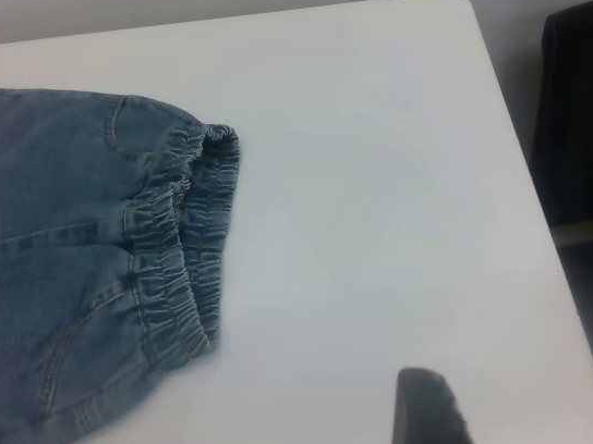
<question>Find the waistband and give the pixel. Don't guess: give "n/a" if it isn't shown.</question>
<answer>(180, 253)</answer>
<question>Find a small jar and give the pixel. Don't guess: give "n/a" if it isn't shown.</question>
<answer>n/a</answer>
